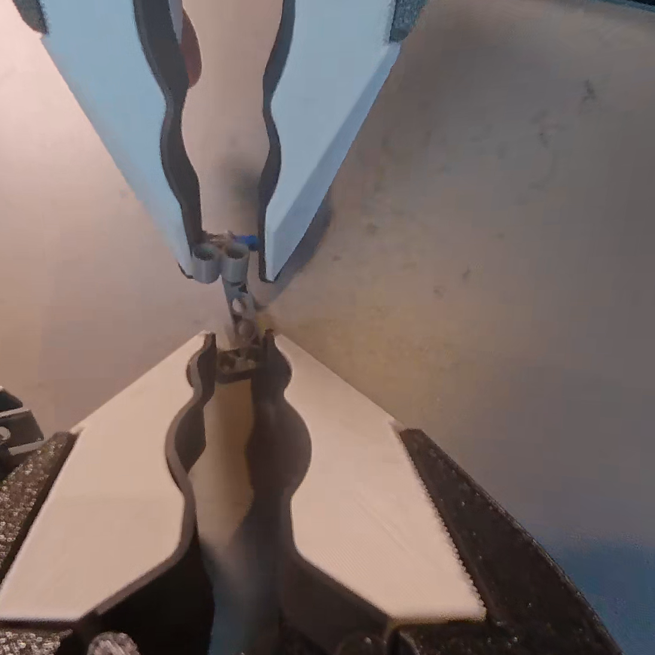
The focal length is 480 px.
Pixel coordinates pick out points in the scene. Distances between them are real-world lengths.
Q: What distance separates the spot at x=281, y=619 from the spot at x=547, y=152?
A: ~6.7 inches
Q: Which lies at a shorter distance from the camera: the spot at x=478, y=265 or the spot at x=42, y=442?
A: the spot at x=42, y=442
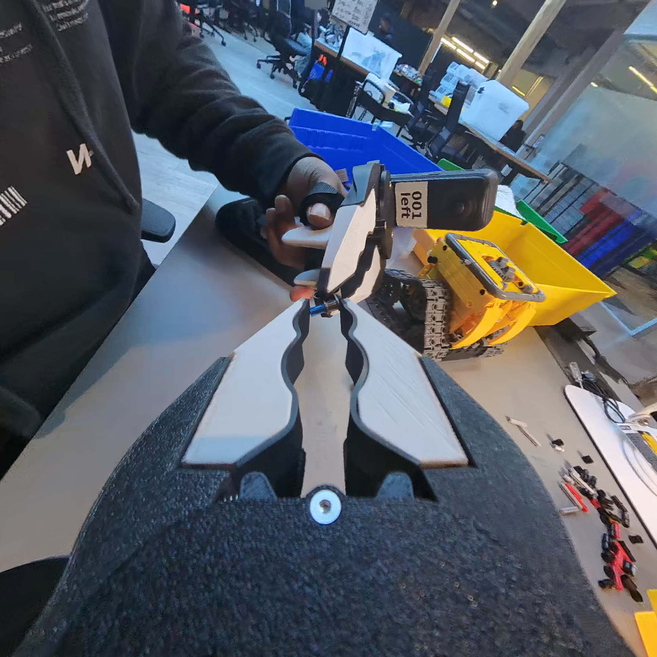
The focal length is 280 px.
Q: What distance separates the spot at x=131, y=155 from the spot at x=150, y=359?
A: ~6.4 inches
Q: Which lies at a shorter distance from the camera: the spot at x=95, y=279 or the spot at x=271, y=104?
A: the spot at x=95, y=279
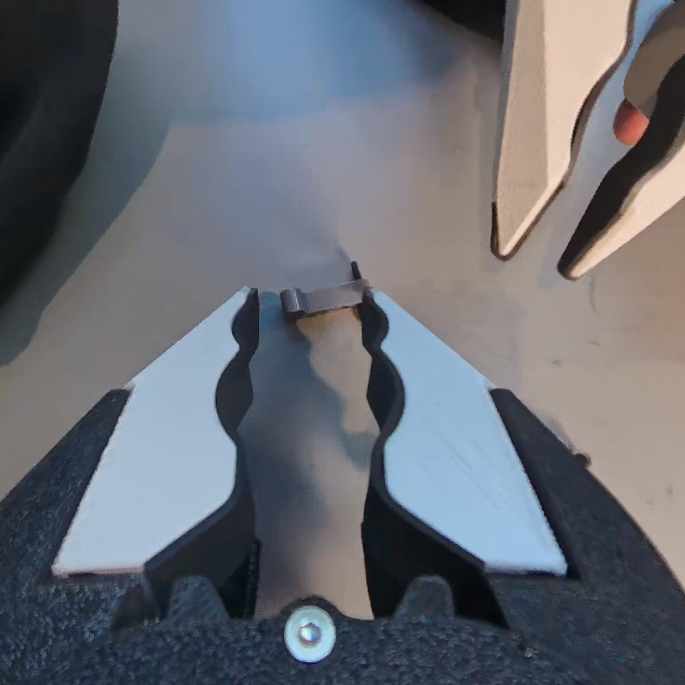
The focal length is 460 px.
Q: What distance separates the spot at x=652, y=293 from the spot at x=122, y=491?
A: ~7.1 inches
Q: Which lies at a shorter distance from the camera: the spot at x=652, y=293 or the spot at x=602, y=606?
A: the spot at x=602, y=606
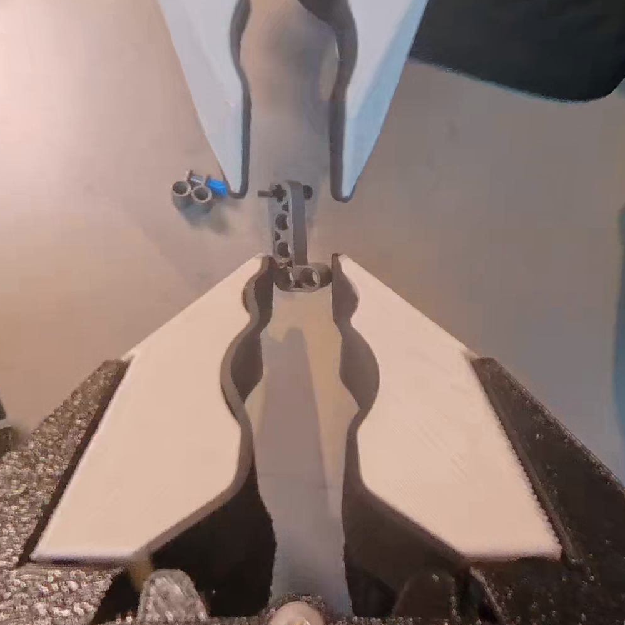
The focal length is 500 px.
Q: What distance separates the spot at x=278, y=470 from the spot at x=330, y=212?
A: ~4.0 inches
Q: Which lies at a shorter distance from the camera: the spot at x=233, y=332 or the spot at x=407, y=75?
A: the spot at x=233, y=332
